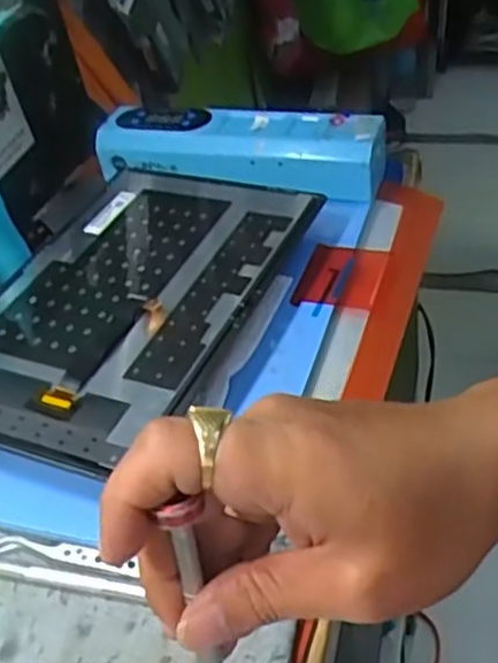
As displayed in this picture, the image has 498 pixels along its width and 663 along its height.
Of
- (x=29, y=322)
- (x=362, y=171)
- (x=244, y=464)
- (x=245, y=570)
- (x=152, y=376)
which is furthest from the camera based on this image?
(x=362, y=171)

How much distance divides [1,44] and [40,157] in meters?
0.089

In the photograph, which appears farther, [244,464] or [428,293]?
[428,293]

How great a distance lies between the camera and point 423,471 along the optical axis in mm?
230

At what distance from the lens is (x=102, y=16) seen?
0.815m

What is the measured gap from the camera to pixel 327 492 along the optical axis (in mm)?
219

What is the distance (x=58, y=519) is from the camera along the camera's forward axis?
37.4cm

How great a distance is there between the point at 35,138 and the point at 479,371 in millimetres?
1069

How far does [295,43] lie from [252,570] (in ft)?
4.548

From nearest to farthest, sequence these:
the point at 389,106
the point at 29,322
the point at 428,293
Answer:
the point at 29,322 → the point at 428,293 → the point at 389,106

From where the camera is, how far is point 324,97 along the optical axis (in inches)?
75.68

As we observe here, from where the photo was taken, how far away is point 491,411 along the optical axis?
261 millimetres

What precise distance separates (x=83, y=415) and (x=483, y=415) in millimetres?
210

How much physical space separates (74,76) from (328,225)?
0.255 metres

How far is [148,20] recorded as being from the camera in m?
0.869

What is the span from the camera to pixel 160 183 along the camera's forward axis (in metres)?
0.556

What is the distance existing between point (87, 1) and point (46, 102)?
0.837 feet

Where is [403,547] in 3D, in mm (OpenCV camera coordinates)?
(47, 66, 226)

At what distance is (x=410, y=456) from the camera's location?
0.763 feet

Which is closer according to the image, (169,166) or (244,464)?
(244,464)

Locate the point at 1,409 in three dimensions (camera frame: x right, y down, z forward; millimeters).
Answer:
(-127, 41, 400)

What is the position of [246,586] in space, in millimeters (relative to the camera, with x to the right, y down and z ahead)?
(-1, 83, 242)
